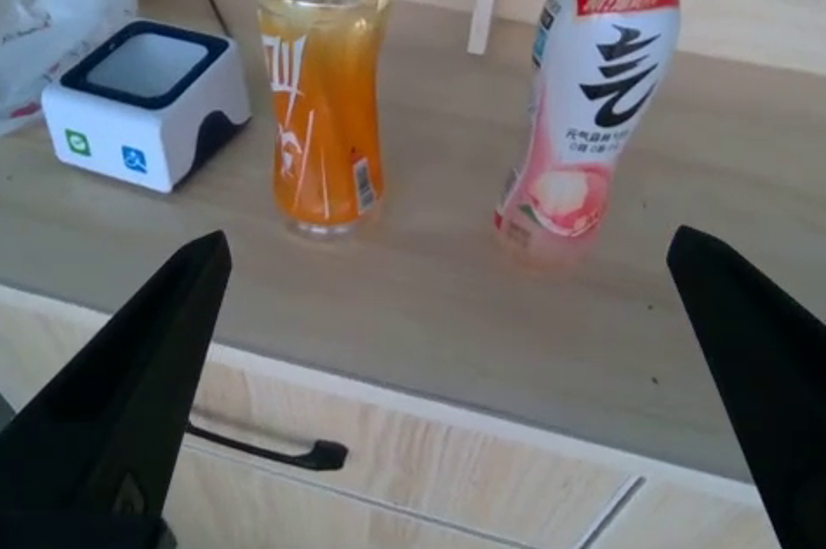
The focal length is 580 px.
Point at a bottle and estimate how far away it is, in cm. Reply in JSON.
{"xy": [609, 26], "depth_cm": 23.8}
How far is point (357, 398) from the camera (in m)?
0.317
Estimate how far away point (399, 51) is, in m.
0.570
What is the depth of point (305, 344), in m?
0.331
